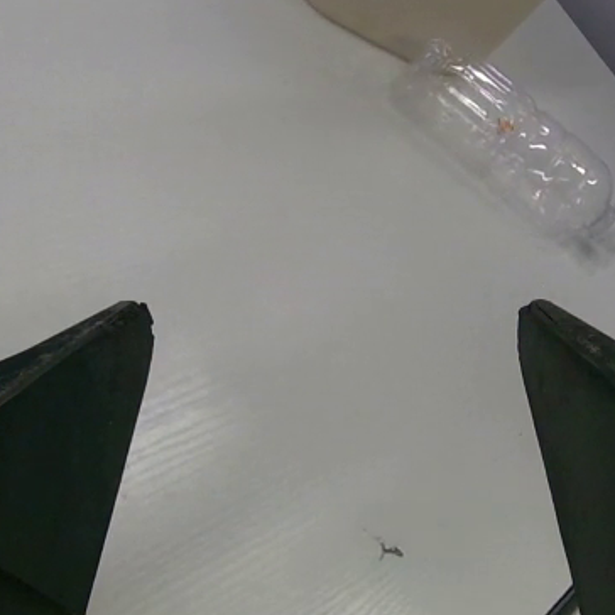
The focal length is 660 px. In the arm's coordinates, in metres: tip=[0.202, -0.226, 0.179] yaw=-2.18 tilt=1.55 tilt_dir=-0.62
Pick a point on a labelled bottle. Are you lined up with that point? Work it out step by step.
Labelled bottle: pixel (512, 147)
Going straight down, the gripper lands at: (150, 506)
Gap right in the picture ≈ 0.195 m
Gap up in the picture ≈ 0.262 m
Picture right, in the arm's axes = (cos(yaw), sin(yaw)) = (cos(-2.18), sin(-2.18)) = (-0.572, -0.820)
Picture up, in the arm's axes = (-sin(yaw), cos(yaw)) = (0.820, -0.572)
Move = gap right × picture right + gap up × picture up = 0.195 × (-0.572, -0.820) + 0.262 × (0.820, -0.572) = (0.103, -0.310) m
Goal = tip + move = (0.202, -0.226) + (0.103, -0.310) = (0.305, -0.536) m
Length of the move = √(0.103² + (-0.310)²) = 0.327 m
Lined up (within 0.02 m)? 0.327 ≥ 0.02, so no
